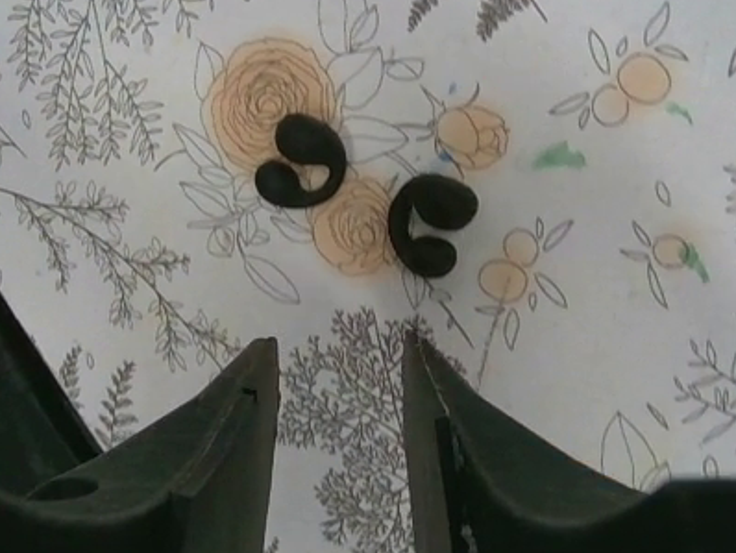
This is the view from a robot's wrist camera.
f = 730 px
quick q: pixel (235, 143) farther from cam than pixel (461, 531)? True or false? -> true
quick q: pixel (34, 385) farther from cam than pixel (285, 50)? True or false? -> true
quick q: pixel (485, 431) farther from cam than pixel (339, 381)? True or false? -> false
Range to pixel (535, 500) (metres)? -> 0.072
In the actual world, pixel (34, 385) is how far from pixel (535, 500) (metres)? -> 0.215
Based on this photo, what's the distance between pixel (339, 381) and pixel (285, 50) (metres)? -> 0.095
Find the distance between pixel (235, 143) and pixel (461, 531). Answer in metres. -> 0.154
